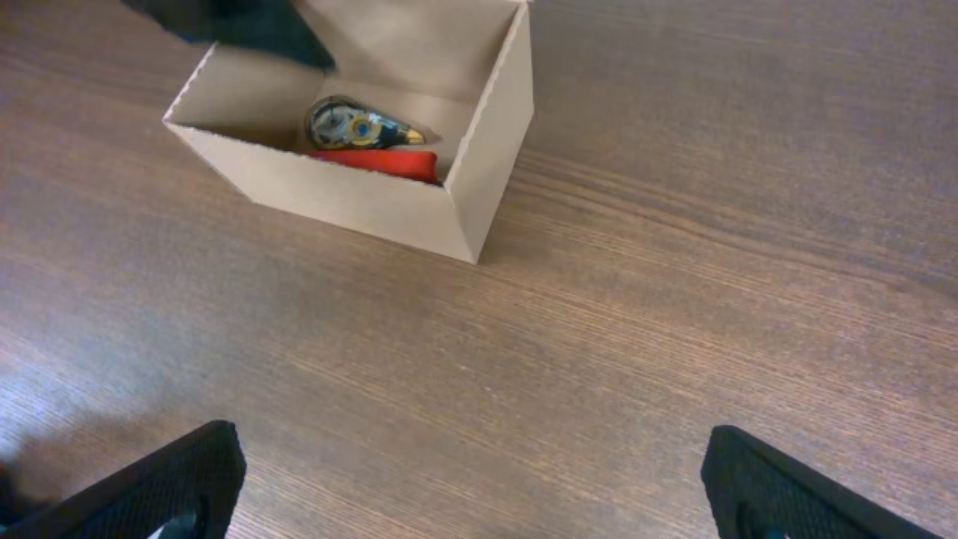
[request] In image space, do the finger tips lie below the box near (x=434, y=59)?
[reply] yep
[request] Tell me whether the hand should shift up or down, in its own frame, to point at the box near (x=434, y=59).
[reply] up
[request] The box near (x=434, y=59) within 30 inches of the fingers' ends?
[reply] yep
